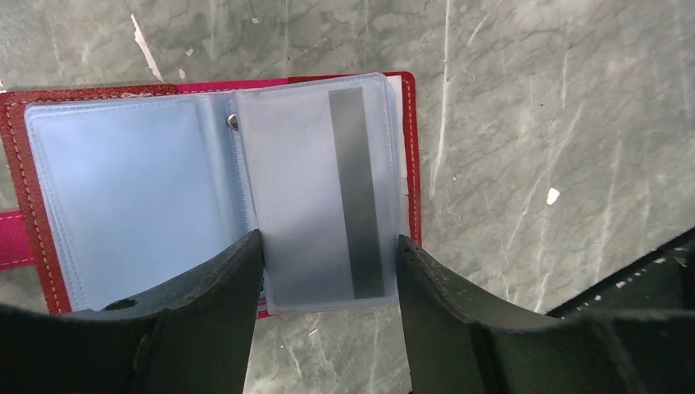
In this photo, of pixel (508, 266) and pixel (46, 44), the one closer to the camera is pixel (46, 44).
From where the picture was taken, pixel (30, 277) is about 135 millimeters away.
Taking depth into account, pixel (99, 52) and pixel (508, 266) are 221 millimeters apart.
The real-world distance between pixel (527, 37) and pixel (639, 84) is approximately 89 millimeters.
